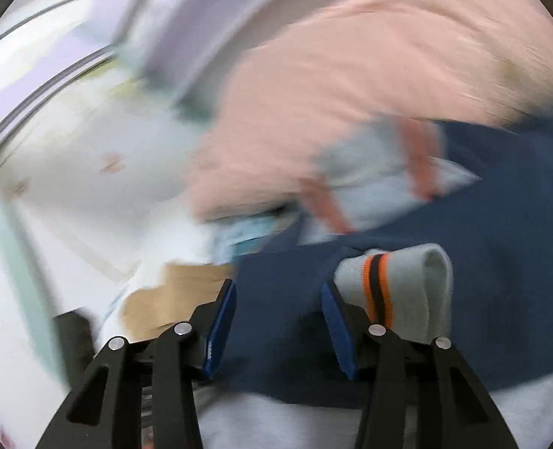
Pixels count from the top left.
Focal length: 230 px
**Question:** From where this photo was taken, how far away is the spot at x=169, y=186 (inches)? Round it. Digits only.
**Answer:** 31

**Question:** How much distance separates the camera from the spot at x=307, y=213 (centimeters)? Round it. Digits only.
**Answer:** 28

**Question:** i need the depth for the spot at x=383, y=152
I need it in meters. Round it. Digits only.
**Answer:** 0.19

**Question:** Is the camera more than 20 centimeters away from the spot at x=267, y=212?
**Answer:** Yes.

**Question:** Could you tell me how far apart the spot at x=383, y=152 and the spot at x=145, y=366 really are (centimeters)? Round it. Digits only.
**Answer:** 23

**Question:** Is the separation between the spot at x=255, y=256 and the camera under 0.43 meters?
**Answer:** Yes.

